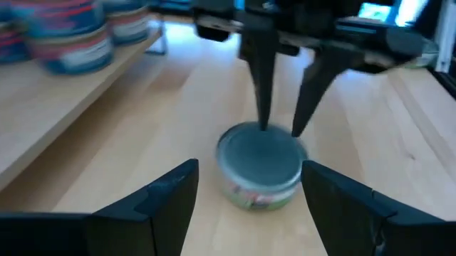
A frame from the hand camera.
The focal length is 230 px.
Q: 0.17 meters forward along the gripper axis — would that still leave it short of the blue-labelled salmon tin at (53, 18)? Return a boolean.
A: false
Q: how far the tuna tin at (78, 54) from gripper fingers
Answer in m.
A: Distance is 0.227 meters.
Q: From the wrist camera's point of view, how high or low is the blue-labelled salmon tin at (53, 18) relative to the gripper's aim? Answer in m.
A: Move 0.081 meters up.
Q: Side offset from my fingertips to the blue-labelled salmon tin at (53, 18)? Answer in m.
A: Roughly 0.172 meters to the left for the blue-labelled salmon tin at (53, 18).
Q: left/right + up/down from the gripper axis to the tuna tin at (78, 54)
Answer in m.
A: To line the gripper up with the tuna tin at (78, 54) in its own frame, it should move 0.165 meters to the left and 0.050 meters up.
